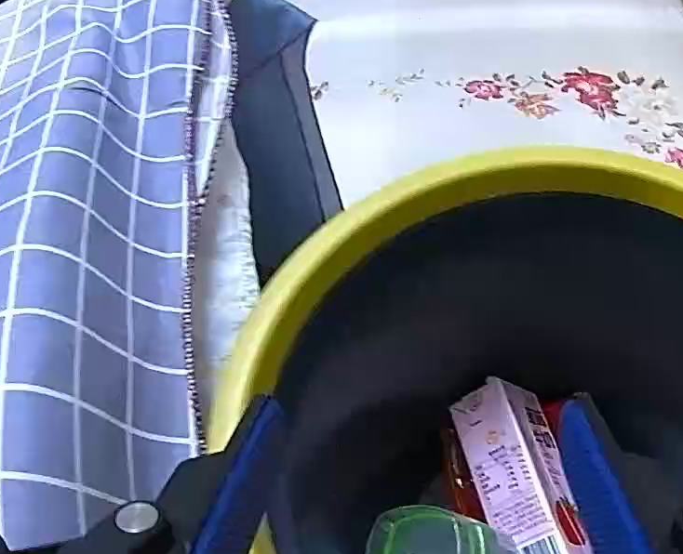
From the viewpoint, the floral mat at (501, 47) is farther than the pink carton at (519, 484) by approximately 0.82 meters.
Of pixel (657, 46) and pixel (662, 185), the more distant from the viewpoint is pixel (657, 46).
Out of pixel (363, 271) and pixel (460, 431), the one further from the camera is pixel (460, 431).
